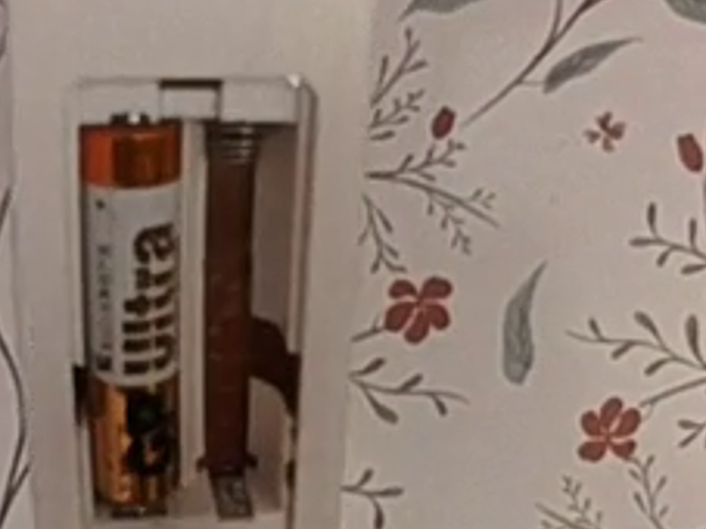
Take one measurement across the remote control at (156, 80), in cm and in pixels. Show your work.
True size ~ 3.3 cm
Edges: (14, 69), (364, 98)
Apparent size = sqrt((364 - 14)**2 + (98 - 69)**2) = 351 px
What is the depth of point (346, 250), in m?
0.107
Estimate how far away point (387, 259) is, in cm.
27.1
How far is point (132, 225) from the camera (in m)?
0.101
